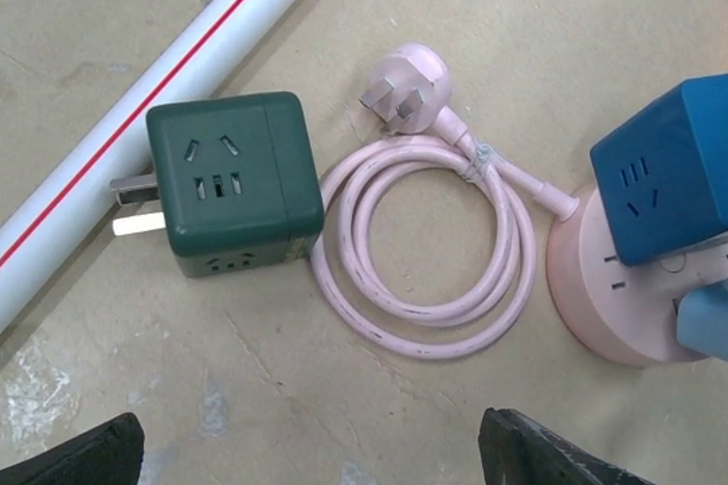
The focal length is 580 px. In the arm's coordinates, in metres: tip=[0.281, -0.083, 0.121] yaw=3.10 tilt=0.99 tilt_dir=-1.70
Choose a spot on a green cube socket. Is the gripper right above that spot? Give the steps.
Green cube socket: at (234, 163)
Going straight down, the gripper lands at: (295, 416)
Error right in the image ≈ -0.027 m
Error up in the image ≈ 0.089 m
Image right, in the arm's axes = (cos(yaw), sin(yaw)) = (cos(3.10), sin(3.10)) = (-0.999, 0.042)
Image up, in the arm's axes = (-sin(yaw), cos(yaw)) = (-0.042, -0.999)
Move = error right · image right + error up · image up = -0.027 · (-0.999, 0.042) + 0.089 · (-0.042, -0.999) = (0.023, -0.090) m
New position = tip + move = (0.281, -0.083) + (0.023, -0.090) = (0.304, -0.173) m
Distance to move = √(0.023² + (-0.090)²) = 0.093 m
Lined up (within 0.02 m)? 0.093 ≥ 0.02, so no
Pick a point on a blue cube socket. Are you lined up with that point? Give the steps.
Blue cube socket: at (716, 167)
Going straight down, the gripper lands at: (295, 416)
Error right in the image ≈ 0.148 m
Error up in the image ≈ 0.092 m
Image right, in the arm's axes = (cos(yaw), sin(yaw)) = (cos(3.10), sin(3.10)) = (-0.999, 0.042)
Image up, in the arm's axes = (-sin(yaw), cos(yaw)) = (-0.042, -0.999)
Move = error right · image right + error up · image up = 0.148 · (-0.999, 0.042) + 0.092 · (-0.042, -0.999) = (-0.152, -0.086) m
New position = tip + move = (0.281, -0.083) + (-0.152, -0.086) = (0.129, -0.169) m
Distance to move = √((-0.152)² + (-0.086)²) = 0.175 m
Lined up (within 0.02 m)? 0.175 ≥ 0.02, so no
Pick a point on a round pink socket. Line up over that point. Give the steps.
Round pink socket: at (617, 300)
Going straight down, the gripper lands at: (295, 416)
Error right in the image ≈ 0.145 m
Error up in the image ≈ 0.054 m
Image right, in the arm's axes = (cos(yaw), sin(yaw)) = (cos(3.10), sin(3.10)) = (-0.999, 0.042)
Image up, in the arm's axes = (-sin(yaw), cos(yaw)) = (-0.042, -0.999)
Move = error right · image right + error up · image up = 0.145 · (-0.999, 0.042) + 0.054 · (-0.042, -0.999) = (-0.147, -0.048) m
New position = tip + move = (0.281, -0.083) + (-0.147, -0.048) = (0.134, -0.131) m
Distance to move = √((-0.147)² + (-0.048)²) = 0.155 m
Already lined up (within 0.02 m)? 0.155 ≥ 0.02, so no
